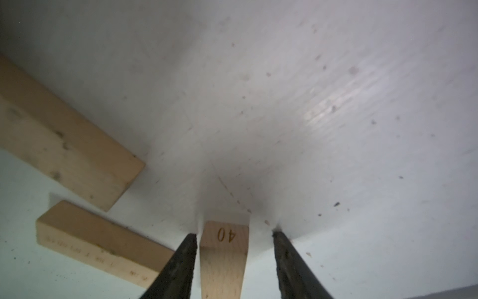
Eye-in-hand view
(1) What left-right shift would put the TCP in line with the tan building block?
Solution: Left 0.7 centimetres.
